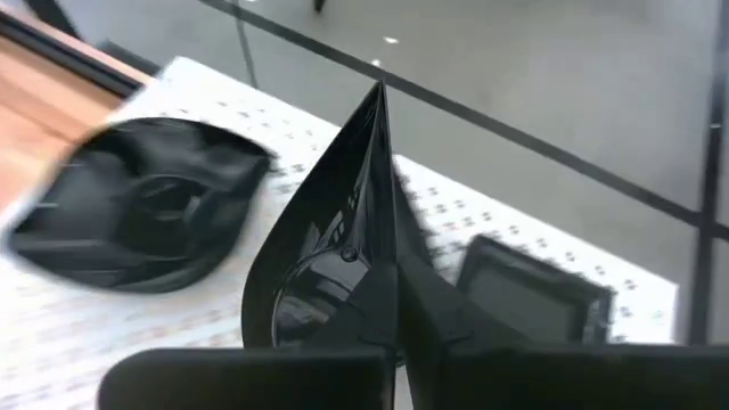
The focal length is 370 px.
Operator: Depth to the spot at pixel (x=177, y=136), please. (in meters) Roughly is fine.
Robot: About 0.18m from the camera.
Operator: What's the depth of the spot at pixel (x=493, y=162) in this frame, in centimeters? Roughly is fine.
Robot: 143cm or so.
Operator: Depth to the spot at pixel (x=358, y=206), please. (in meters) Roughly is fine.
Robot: The spot at pixel (x=358, y=206) sits about 0.14m away.
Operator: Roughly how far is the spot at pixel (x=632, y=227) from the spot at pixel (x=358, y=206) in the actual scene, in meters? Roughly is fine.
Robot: Around 1.56m, point to point.
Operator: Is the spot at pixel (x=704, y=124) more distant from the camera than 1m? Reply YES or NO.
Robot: YES
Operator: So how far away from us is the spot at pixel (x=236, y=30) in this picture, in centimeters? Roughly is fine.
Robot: Depth: 168cm.
